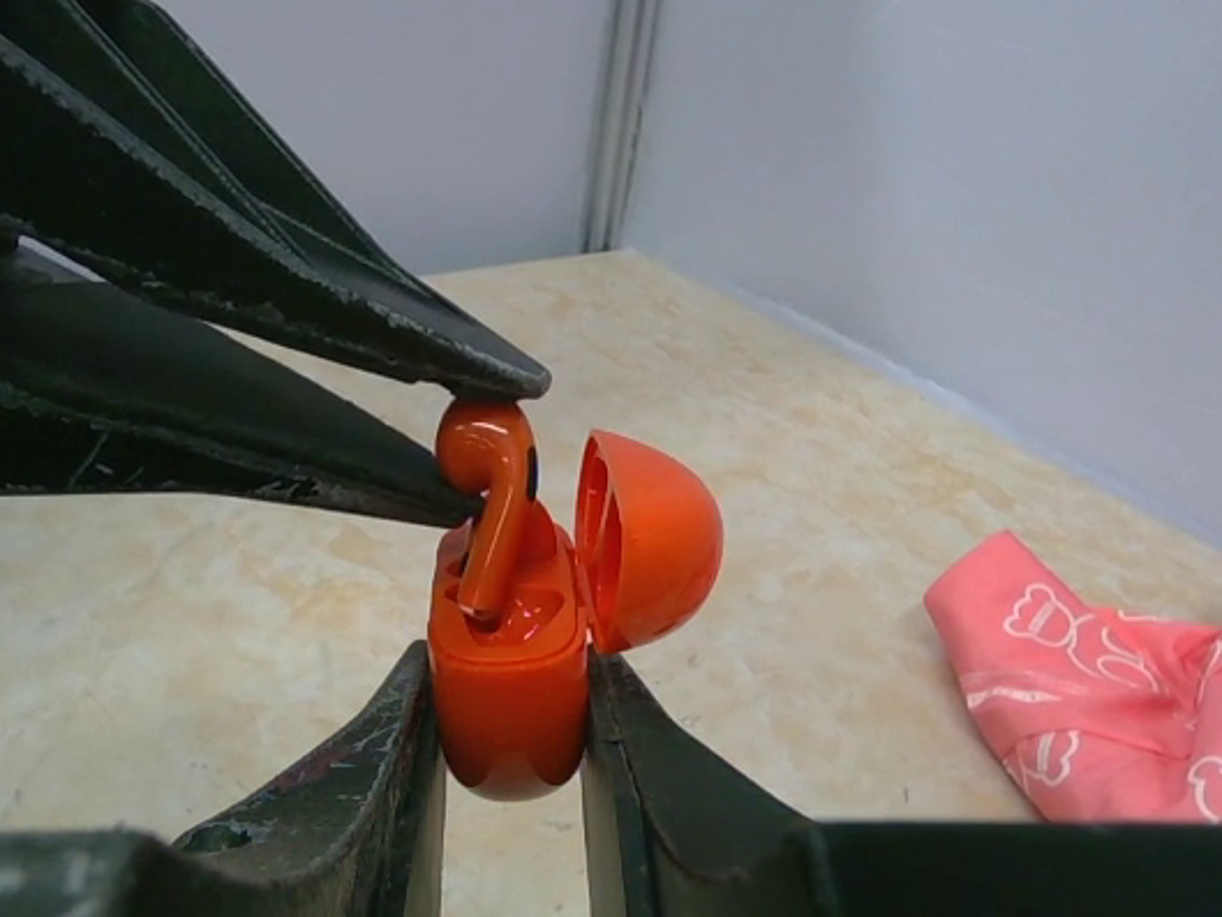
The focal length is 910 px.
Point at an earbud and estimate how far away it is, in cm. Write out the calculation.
Position in the image: (483, 446)
Edge pixels: (486, 405), (486, 624)
Span in pixels = 624 - 405 = 219 px
Physical span ≈ 3.0 cm
Depth = focal length × physical span / span in pixels = 910 × 3.0 / 219 = 12.5 cm
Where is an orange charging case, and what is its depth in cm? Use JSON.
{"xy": [636, 567], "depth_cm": 10.7}
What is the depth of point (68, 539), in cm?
43.8
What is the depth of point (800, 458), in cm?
58.5
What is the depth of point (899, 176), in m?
0.67
